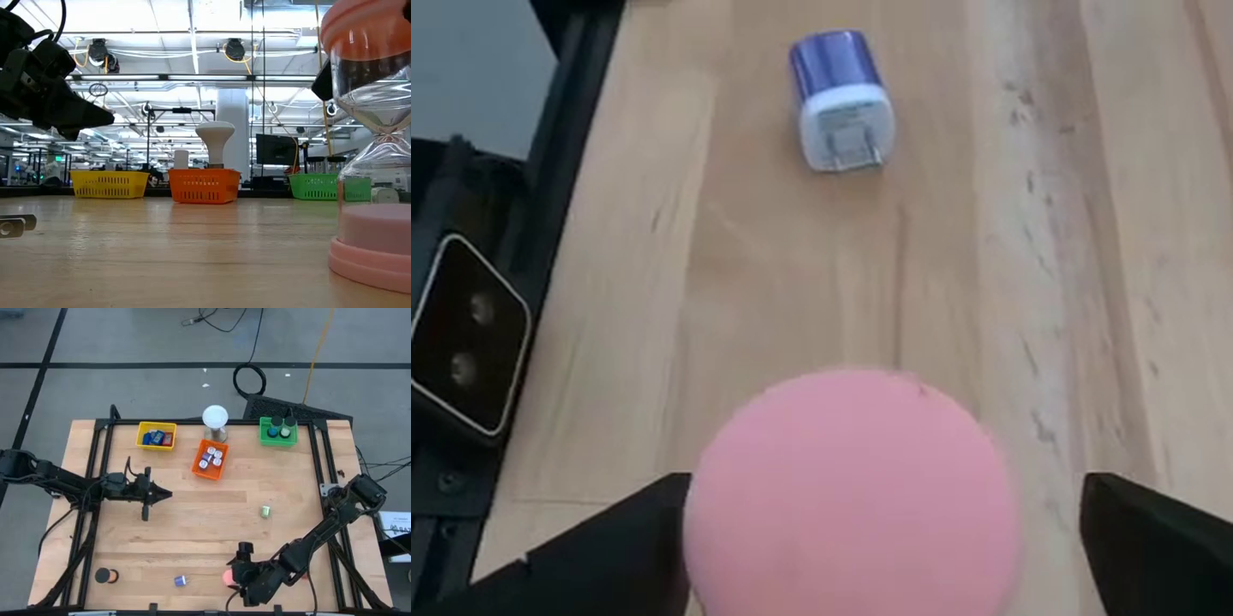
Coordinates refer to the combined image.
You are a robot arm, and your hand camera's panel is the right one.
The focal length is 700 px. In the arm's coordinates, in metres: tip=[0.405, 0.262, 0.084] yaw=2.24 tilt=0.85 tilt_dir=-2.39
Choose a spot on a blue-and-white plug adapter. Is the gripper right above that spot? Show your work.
Blue-and-white plug adapter: at (840, 101)
Going straight down, the gripper lands at: (885, 500)
Error right in the picture ≈ -0.009 m
Error up in the picture ≈ 0.147 m
Picture right, in the arm's axes = (cos(yaw), sin(yaw)) = (cos(2.24), sin(2.24)) = (-0.620, 0.784)
Picture up, in the arm's axes = (-sin(yaw), cos(yaw)) = (-0.784, -0.620)
Move = error right × picture right + error up × picture up = -0.009 × (-0.620, 0.784) + 0.147 × (-0.784, -0.620) = (-0.110, -0.098) m
Goal = tip + move = (0.405, 0.262) + (-0.110, -0.098) = (0.295, 0.164) m
Length of the move = √((-0.110)² + (-0.098)²) = 0.147 m
Lined up (within 0.02 m)? 0.147 ≥ 0.02, so no
